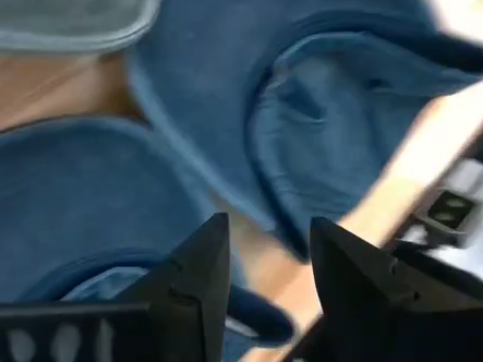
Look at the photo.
distance from camera to the carried hat at <61, 203>	18.9 cm
tool tip to the blue fabric at <241, 14>	14.2 cm
lateral move to align with the carried hat at <61, 203>	left: 10.8 cm
